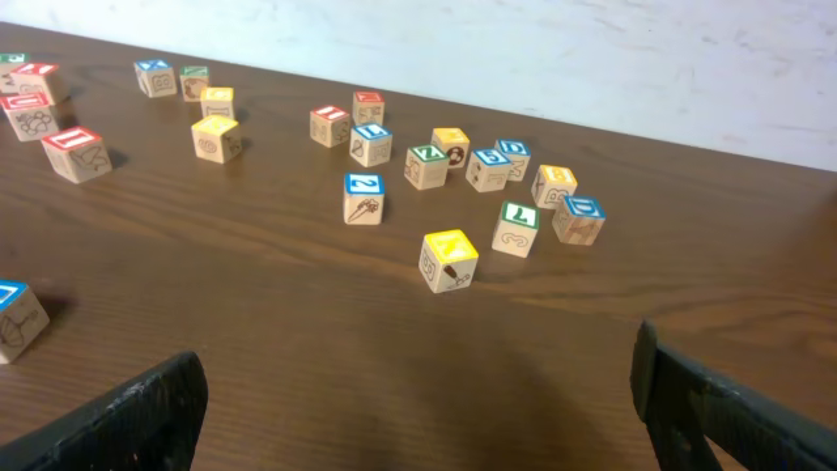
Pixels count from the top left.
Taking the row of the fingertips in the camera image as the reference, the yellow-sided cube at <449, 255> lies above it.
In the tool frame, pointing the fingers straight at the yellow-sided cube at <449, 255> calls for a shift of 2.2 centimeters to the right and 6.3 centimeters down.
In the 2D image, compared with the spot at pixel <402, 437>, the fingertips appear higher.
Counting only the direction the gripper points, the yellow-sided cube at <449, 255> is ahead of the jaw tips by 18.7 centimeters.
